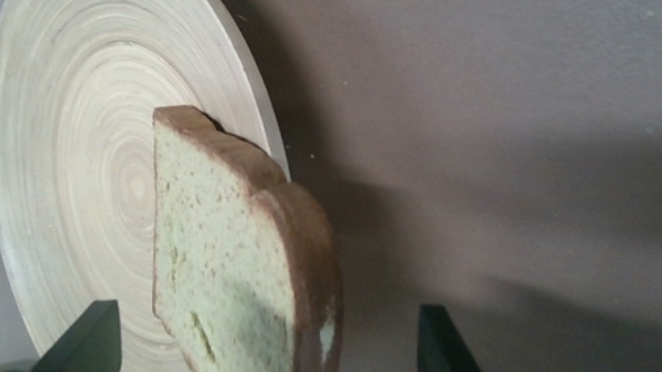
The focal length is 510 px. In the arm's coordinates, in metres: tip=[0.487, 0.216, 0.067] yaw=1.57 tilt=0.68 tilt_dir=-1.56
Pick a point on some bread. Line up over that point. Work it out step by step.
Bread: pixel (240, 274)
Going straight down, the gripper lands at: (279, 314)
Gap right in the image ≈ -0.025 m
Gap up in the image ≈ 0.005 m
Image right, in the arm's axes = (cos(yaw), sin(yaw)) = (cos(1.57), sin(1.57)) = (0.001, 1.000)
Image up, in the arm's axes = (-sin(yaw), cos(yaw)) = (-1.000, 0.001)
Move = gap right × image right + gap up × image up = -0.025 × (0.001, 1.000) + 0.005 × (-1.000, 0.001) = (-0.005, -0.025) m
Target = tip + move = (0.487, 0.216) + (-0.005, -0.025) = (0.482, 0.191) m
Length of the move = √((-0.005)² + (-0.025)²) = 0.025 m
Lined up to begin with (within 0.02 m)? 0.025 ≥ 0.02, so no
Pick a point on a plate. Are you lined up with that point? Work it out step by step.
Plate: pixel (83, 144)
Going straight down, the gripper lands at: (279, 314)
Gap right in the image ≈ -0.228 m
Gap up in the image ≈ 0.030 m
Image right, in the arm's axes = (cos(yaw), sin(yaw)) = (cos(1.57), sin(1.57)) = (0.001, 1.000)
Image up, in the arm's axes = (-sin(yaw), cos(yaw)) = (-1.000, 0.001)
Move = gap right × image right + gap up × image up = -0.228 × (0.001, 1.000) + 0.030 × (-1.000, 0.001) = (-0.030, -0.228) m
Target = tip + move = (0.487, 0.216) + (-0.030, -0.228) = (0.457, -0.012) m
Length of the move = √((-0.030)² + (-0.228)²) = 0.230 m
Lined up (within 0.02 m)? 0.230 ≥ 0.02, so no
